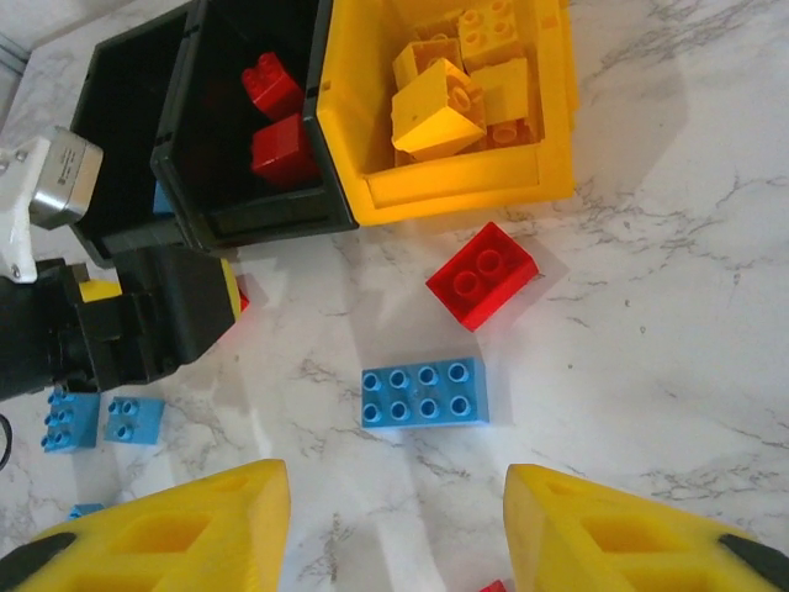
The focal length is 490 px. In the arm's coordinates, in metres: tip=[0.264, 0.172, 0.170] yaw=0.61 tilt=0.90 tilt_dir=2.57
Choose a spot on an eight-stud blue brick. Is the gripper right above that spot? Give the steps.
Eight-stud blue brick: pixel (434, 394)
Spot straight below the gripper: (547, 491)
Error right in the picture: about -0.046 m
Error up in the picture: about 0.046 m
Picture right, in the arm's axes = (cos(yaw), sin(yaw)) = (cos(0.61), sin(0.61)) = (0.820, 0.573)
Picture up, in the arm's axes = (-sin(yaw), cos(yaw)) = (-0.573, 0.820)
Move = error right * picture right + error up * picture up = -0.046 * (0.820, 0.573) + 0.046 * (-0.573, 0.820) = (-0.064, 0.011) m
Target = tip + move = (0.264, 0.172) + (-0.064, 0.011) = (0.200, 0.183) m
Distance to move = sqrt((-0.064)^2 + 0.011^2) = 0.065 m
Lined up (within 0.02 m)? 0.065 >= 0.02, so no
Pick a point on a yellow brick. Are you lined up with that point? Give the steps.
Yellow brick: pixel (488, 30)
Spot straight below the gripper: (547, 491)
Error right in the picture: about 0.004 m
Error up in the picture: about 0.238 m
Picture right, in the arm's axes = (cos(yaw), sin(yaw)) = (cos(0.61), sin(0.61)) = (0.820, 0.573)
Picture up, in the arm's axes = (-sin(yaw), cos(yaw)) = (-0.573, 0.820)
Move = error right * picture right + error up * picture up = 0.004 * (0.820, 0.573) + 0.238 * (-0.573, 0.820) = (-0.133, 0.197) m
Target = tip + move = (0.264, 0.172) + (-0.133, 0.197) = (0.131, 0.369) m
Distance to move = sqrt((-0.133)^2 + 0.197^2) = 0.238 m
Lined up (within 0.02 m)? 0.238 >= 0.02, so no
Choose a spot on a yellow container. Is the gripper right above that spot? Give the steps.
Yellow container: pixel (371, 31)
Spot straight below the gripper: (547, 491)
Error right in the picture: about -0.062 m
Error up in the picture: about 0.257 m
Picture right, in the arm's axes = (cos(yaw), sin(yaw)) = (cos(0.61), sin(0.61)) = (0.820, 0.573)
Picture up, in the arm's axes = (-sin(yaw), cos(yaw)) = (-0.573, 0.820)
Move = error right * picture right + error up * picture up = -0.062 * (0.820, 0.573) + 0.257 * (-0.573, 0.820) = (-0.198, 0.175) m
Target = tip + move = (0.264, 0.172) + (-0.198, 0.175) = (0.066, 0.347) m
Distance to move = sqrt((-0.198)^2 + 0.175^2) = 0.264 m
Lined up (within 0.02 m)? 0.264 >= 0.02, so no
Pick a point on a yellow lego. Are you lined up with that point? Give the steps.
Yellow lego: pixel (439, 110)
Spot straight below the gripper: (547, 491)
Error right in the picture: about -0.019 m
Error up in the picture: about 0.173 m
Picture right, in the arm's axes = (cos(yaw), sin(yaw)) = (cos(0.61), sin(0.61)) = (0.820, 0.573)
Picture up, in the arm's axes = (-sin(yaw), cos(yaw)) = (-0.573, 0.820)
Move = error right * picture right + error up * picture up = -0.019 * (0.820, 0.573) + 0.173 * (-0.573, 0.820) = (-0.115, 0.131) m
Target = tip + move = (0.264, 0.172) + (-0.115, 0.131) = (0.149, 0.303) m
Distance to move = sqrt((-0.115)^2 + 0.131^2) = 0.174 m
Lined up (within 0.02 m)? 0.174 >= 0.02, so no
